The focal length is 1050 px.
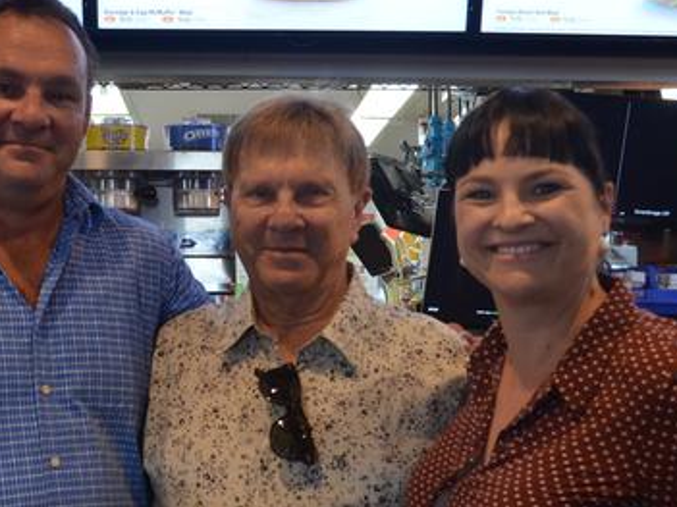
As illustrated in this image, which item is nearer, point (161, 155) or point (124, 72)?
point (124, 72)

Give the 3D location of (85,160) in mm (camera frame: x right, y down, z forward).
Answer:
(-874, -321, 3589)

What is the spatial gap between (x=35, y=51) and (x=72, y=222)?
301mm

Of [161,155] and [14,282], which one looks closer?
[14,282]

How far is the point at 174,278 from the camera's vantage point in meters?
1.92

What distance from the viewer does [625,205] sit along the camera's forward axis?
119 inches

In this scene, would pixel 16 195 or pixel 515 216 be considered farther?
pixel 16 195

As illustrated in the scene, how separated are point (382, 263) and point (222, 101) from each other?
642 centimetres

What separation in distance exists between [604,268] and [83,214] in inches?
58.0

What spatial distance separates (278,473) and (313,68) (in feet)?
5.02

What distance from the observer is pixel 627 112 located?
9.72ft

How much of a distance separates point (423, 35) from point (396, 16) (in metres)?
0.09

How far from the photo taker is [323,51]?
2.83 meters

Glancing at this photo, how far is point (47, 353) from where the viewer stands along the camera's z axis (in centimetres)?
163

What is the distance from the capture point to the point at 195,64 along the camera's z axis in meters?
2.86

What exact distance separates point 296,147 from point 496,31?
4.52 ft

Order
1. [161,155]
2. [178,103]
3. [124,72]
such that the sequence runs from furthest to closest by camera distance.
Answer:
1. [178,103]
2. [161,155]
3. [124,72]

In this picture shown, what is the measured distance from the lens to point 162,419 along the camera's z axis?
5.58 ft

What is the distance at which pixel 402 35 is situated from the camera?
2848mm

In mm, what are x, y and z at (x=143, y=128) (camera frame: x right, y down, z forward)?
(-696, -448, 3723)

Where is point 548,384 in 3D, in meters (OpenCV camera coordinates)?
(0.27, 0.17, 1.38)

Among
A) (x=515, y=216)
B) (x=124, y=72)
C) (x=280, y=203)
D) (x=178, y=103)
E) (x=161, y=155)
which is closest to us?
(x=515, y=216)

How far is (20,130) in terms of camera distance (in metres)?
1.65
